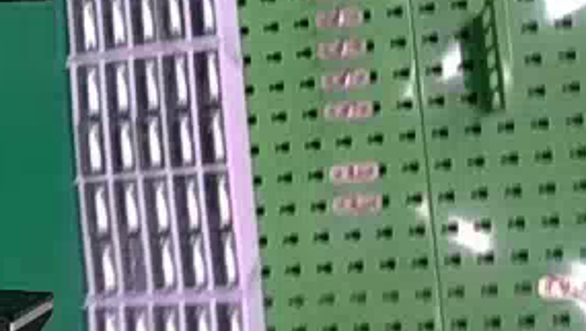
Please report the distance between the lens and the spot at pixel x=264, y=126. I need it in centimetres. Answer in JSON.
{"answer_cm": 72.8}
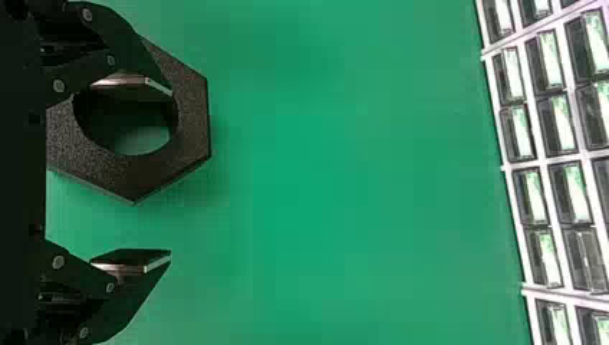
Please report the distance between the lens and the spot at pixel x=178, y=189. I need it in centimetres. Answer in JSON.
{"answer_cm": 27.9}
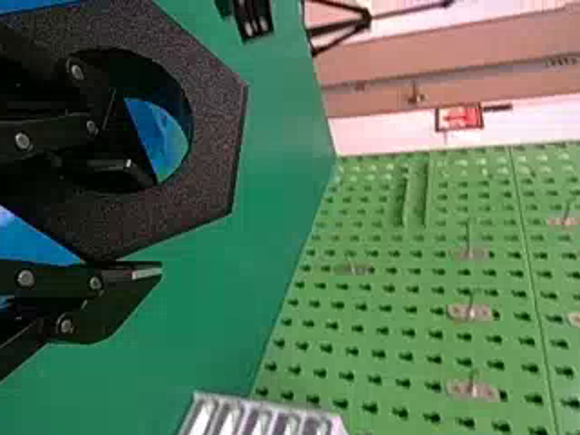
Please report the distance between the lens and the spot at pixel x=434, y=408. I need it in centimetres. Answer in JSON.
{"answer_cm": 60.3}
